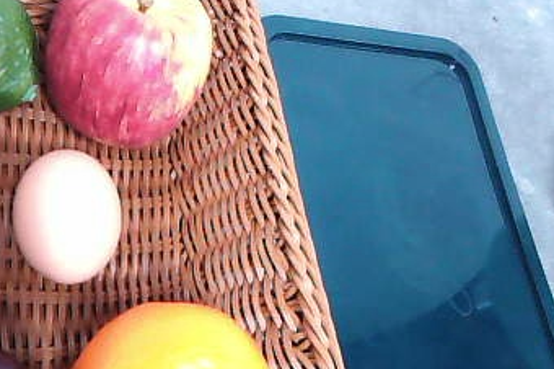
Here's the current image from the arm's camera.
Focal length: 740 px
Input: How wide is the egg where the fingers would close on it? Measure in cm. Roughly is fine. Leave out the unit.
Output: 4
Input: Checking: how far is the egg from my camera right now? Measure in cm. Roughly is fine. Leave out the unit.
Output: 29
